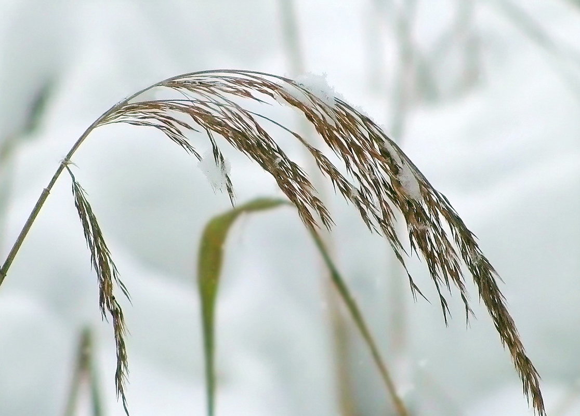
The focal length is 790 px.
Measure the straight-line distance from the point at (415, 193) to the white snow flake on grass seen at (215, 170). I need it in centimetres. -> 8.3 cm
What's the distance between the point at (245, 125) and the point at (417, 217) (centimetres)? -> 7.4 cm
Estimate depth: the point at (417, 217). I need it in centimetres. -> 29.5 cm
